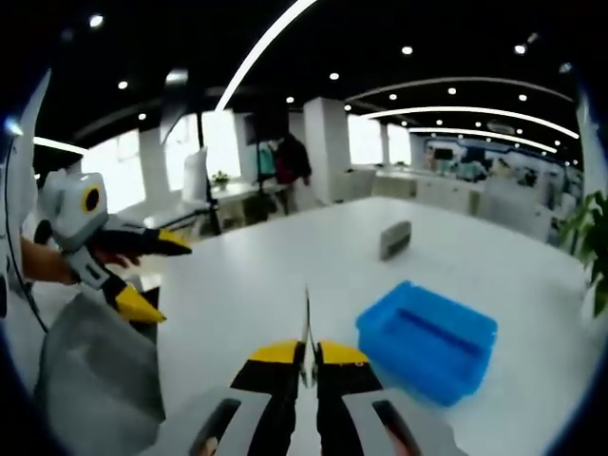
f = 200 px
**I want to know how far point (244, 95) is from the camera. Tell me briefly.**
About 3.33 m from the camera.

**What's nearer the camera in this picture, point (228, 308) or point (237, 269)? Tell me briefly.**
Point (228, 308) is closer.

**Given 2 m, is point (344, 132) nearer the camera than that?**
no

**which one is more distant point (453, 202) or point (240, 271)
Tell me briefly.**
Point (453, 202), it's more distant.

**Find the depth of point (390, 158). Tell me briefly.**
Roughly 5.29 m.

